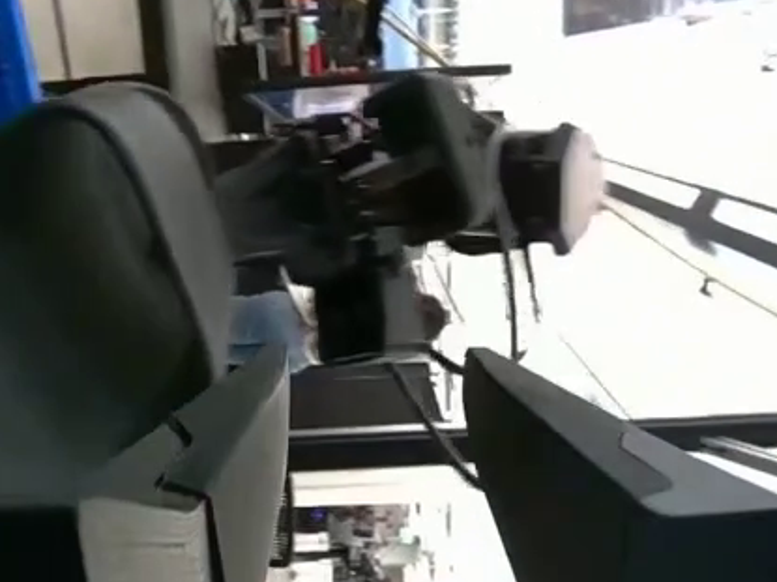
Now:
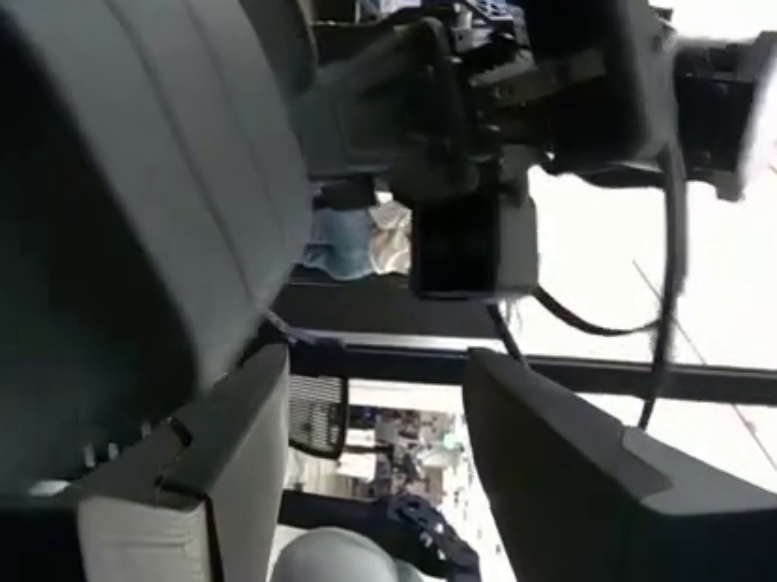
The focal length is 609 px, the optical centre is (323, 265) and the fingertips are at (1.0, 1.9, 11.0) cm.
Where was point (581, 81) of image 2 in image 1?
[424, 171]
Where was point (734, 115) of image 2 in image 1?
[551, 186]
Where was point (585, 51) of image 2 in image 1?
[424, 149]
